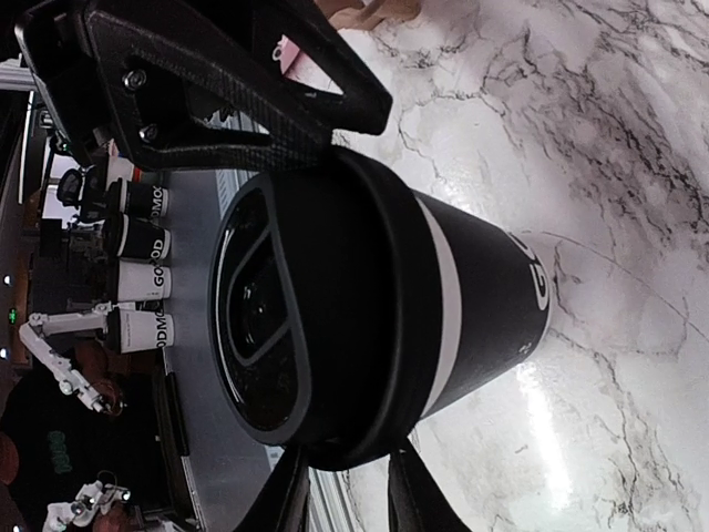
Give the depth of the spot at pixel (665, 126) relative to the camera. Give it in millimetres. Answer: approximately 108 millimetres
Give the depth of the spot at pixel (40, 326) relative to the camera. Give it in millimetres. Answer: approximately 834 millimetres
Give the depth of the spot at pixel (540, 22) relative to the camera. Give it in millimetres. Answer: approximately 149 millimetres
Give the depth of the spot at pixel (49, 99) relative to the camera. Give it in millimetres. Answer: approximately 93 millimetres
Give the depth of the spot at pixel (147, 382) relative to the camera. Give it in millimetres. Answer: approximately 997 millimetres
